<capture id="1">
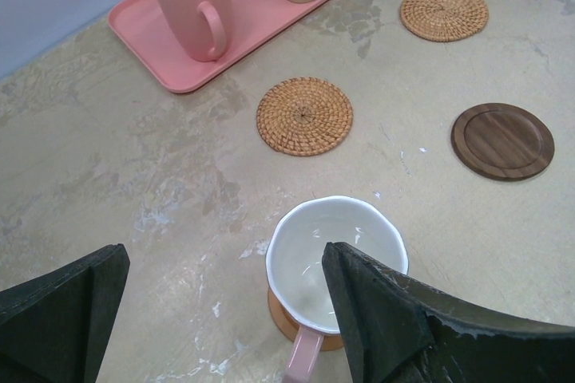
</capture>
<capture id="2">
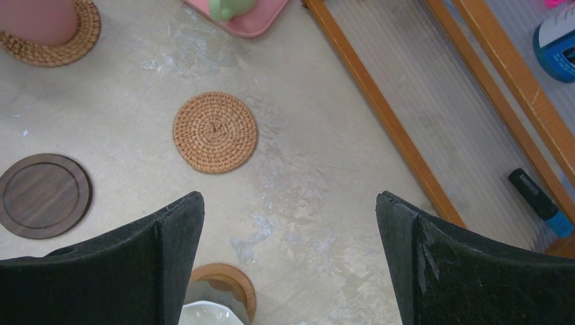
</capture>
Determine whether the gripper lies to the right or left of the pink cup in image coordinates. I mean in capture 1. Right
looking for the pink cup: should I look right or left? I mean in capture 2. Left
